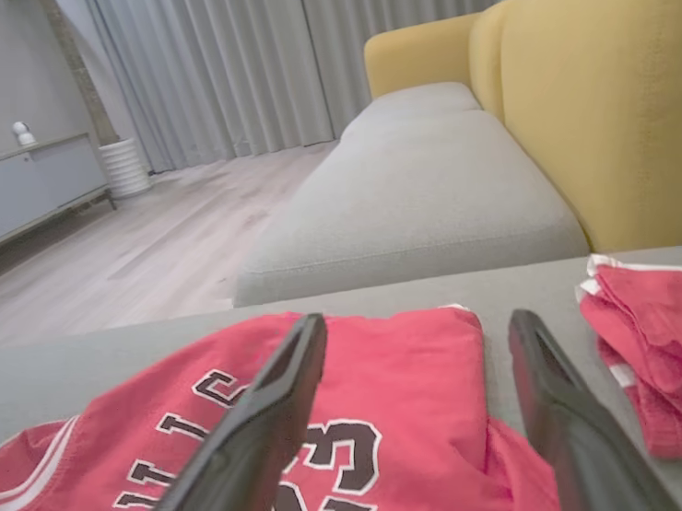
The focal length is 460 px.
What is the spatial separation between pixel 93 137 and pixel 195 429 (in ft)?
11.075

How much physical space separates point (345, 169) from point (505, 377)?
2.720 feet

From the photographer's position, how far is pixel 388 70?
2.775 meters

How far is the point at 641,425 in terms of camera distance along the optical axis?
0.730ft

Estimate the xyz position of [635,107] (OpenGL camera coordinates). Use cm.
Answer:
(34.0, 17.4, -49.2)

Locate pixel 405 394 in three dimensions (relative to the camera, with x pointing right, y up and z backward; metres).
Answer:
(0.040, -0.087, -0.275)

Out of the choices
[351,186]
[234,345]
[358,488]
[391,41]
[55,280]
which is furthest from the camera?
[391,41]

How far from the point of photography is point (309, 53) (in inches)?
144.24

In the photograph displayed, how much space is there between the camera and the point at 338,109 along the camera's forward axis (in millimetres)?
3800

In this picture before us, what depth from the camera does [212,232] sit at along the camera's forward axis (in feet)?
7.167

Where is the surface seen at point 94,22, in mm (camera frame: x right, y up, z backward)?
(-1867, 1779, -3857)

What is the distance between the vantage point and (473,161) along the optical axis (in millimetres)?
908

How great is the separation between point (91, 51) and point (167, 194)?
56.98 inches

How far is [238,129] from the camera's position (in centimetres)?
401.4

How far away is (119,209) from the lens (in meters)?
3.215

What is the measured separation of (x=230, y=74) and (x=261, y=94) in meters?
0.267

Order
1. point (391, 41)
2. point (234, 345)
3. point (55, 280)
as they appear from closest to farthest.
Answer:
point (234, 345) → point (55, 280) → point (391, 41)

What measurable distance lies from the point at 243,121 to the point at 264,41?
0.634 meters

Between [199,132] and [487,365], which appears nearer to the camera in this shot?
[487,365]

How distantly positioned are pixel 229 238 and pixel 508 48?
4.354 feet

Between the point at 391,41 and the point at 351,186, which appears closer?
the point at 351,186

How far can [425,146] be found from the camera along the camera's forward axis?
1108 mm

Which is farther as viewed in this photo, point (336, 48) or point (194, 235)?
point (336, 48)
